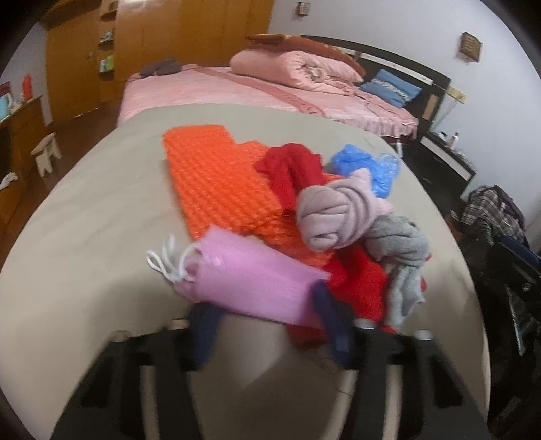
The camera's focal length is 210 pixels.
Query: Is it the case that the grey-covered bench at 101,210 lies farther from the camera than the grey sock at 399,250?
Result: yes
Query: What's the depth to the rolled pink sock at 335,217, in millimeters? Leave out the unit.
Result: 112
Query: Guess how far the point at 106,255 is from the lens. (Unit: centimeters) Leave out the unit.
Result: 12
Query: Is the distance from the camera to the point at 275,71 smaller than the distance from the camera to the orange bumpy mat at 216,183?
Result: no
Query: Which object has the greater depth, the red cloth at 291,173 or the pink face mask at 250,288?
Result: red cloth
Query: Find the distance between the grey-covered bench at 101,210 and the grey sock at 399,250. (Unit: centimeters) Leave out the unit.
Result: 24
